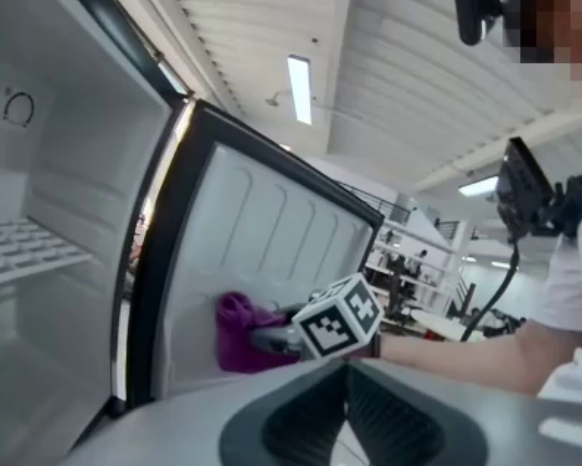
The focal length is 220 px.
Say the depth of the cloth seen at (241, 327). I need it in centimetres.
29.8 centimetres
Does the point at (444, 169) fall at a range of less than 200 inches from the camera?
Yes
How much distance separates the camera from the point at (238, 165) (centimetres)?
27.6 centimetres
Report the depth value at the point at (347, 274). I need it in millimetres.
421 millimetres
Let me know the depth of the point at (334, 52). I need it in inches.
60.7 inches
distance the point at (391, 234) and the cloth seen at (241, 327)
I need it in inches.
148.7 inches
